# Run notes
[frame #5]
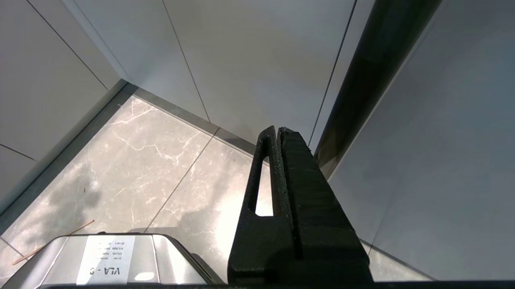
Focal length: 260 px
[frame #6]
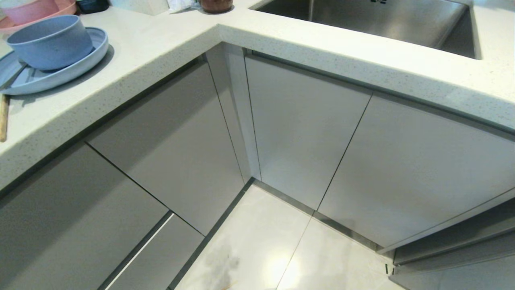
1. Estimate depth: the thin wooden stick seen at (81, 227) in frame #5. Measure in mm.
836 millimeters.
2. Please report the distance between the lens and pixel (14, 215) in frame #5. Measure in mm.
855 millimeters.
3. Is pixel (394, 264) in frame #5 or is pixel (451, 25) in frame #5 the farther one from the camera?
Pixel (394, 264) in frame #5.
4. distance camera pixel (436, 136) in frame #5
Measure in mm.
273 millimeters.
